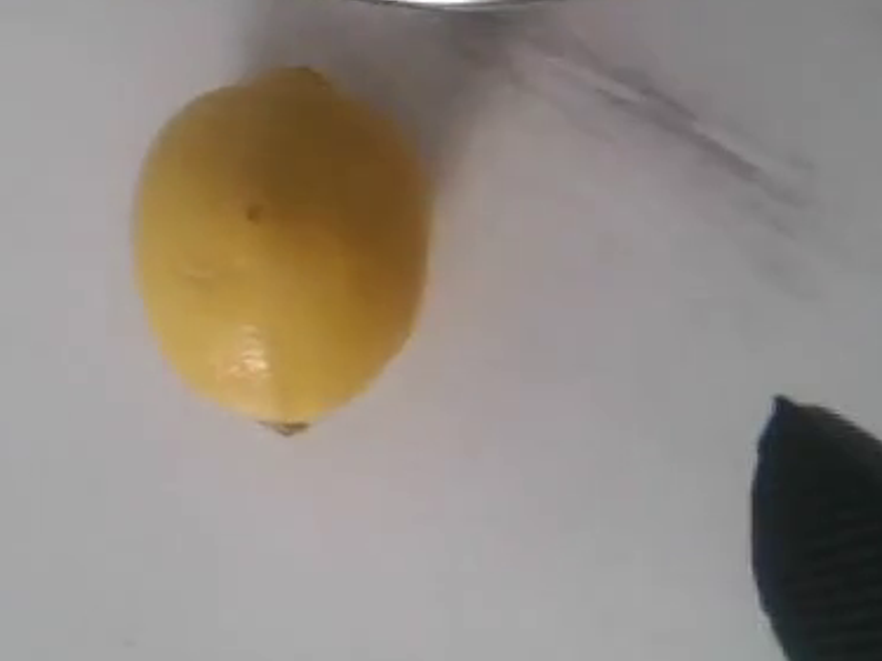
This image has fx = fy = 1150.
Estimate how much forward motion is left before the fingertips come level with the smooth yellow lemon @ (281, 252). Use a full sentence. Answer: Along the gripper's pointing direction, the smooth yellow lemon @ (281, 252) lies ahead of the fingertips by 0.080 meters.
